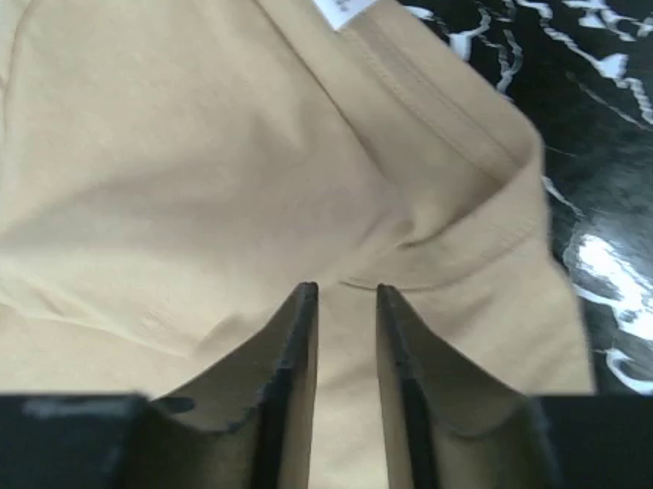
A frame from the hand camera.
estimated depth of point (205, 74) (centimeters): 22.0
more distant: point (168, 261) or point (507, 335): point (168, 261)
direct distance the collar seen at (463, 145)–point (633, 192) (centimeters): 5.7
line length point (329, 183) to point (205, 74) (centimeters): 6.4
the collar seen at (463, 145) depth from viewpoint (centimeters): 19.3
point (336, 61) depth (from camera) (centimeters): 19.9
larger camera distance point (357, 335) or point (633, 192): point (357, 335)
measured depth of point (329, 183) (centimeters): 21.1
